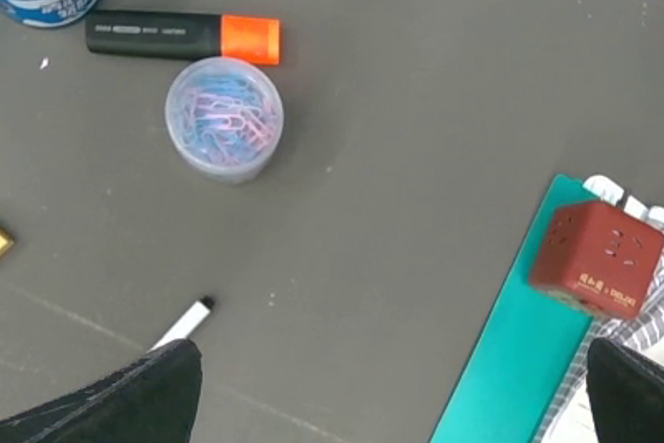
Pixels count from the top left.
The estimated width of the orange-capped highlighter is 2.5 cm.
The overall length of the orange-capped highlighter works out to 10.7 cm.
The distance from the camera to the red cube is 37.9 cm.
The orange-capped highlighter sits 36.1 cm from the camera.
